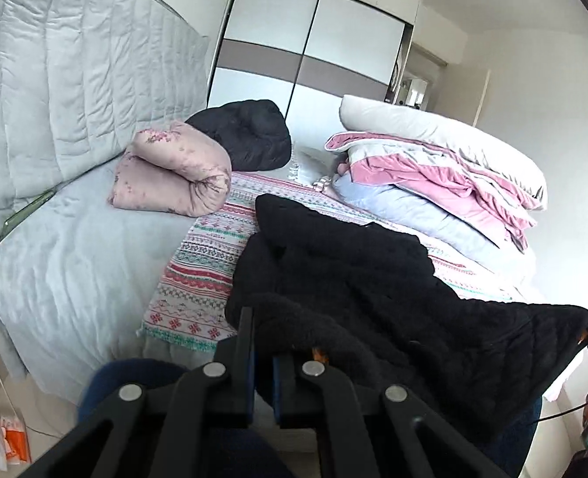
- Distance, the rolled pink blanket located at (171, 178) to the patterned blanket located at (197, 279)? A rough figure will do.
- approximately 11in
- Do you think the patterned blanket located at (197, 279) or the rolled pink blanket located at (171, 178) is closer to the camera?
- the patterned blanket
- Q: distance between the wardrobe located at (307, 59) and the point at (319, 380)? A rough figure will do.
- approximately 105in
- what depth is the point at (319, 380) at
A rough figure will do.
- approximately 3in
